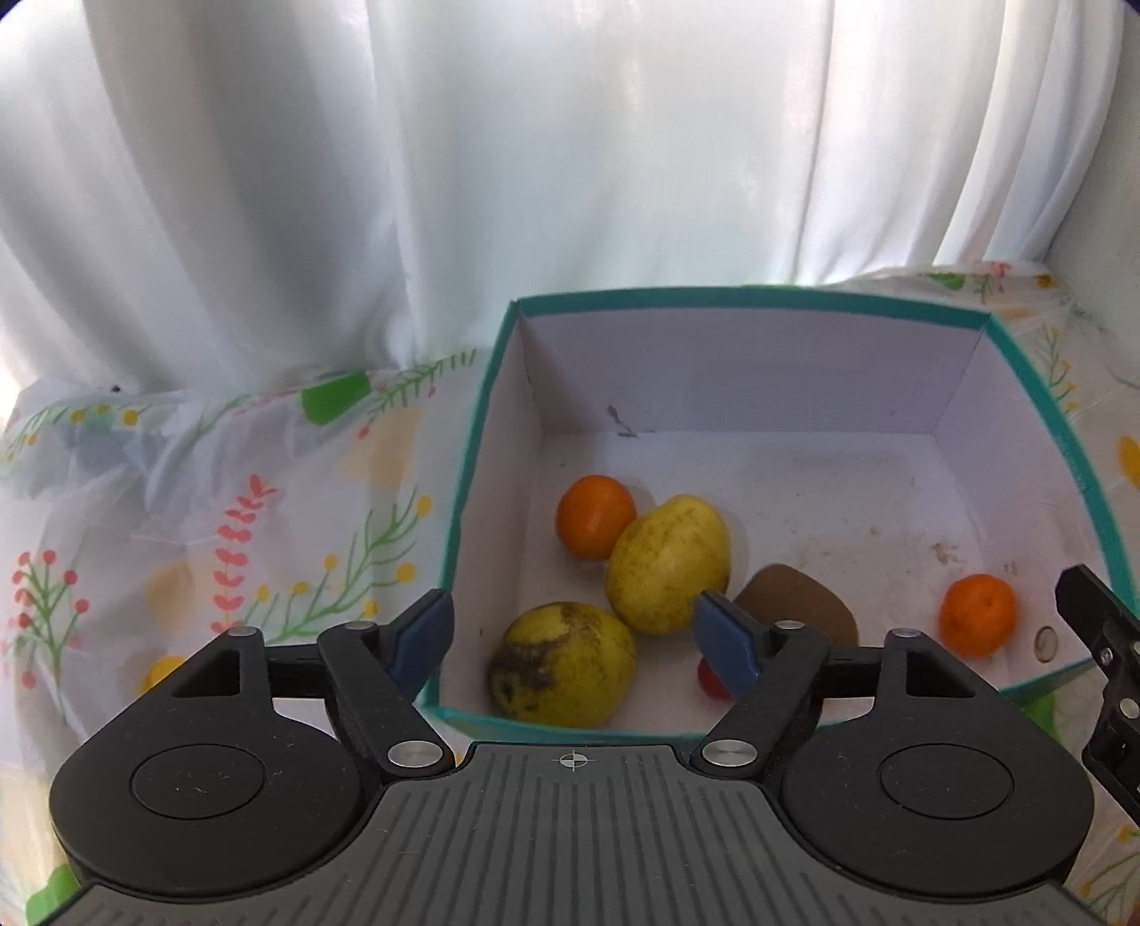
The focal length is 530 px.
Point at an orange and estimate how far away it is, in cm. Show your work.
Location: (596, 509)
Edges: (568, 551), (617, 481)
Size in the image = √((617 − 568)² + (551 − 481)²) = 85 px
Actual size ≈ 4.4 cm
Depth = focal length × actual size ÷ size in the image = 530 × 4.4 ÷ 85 = 27.4 cm
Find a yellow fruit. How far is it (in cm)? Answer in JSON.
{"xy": [563, 664], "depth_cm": 20.2}
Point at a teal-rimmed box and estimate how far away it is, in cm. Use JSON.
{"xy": [730, 367], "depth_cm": 29.5}
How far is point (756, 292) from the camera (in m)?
0.256
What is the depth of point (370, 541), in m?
0.311
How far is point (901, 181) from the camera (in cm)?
34.7
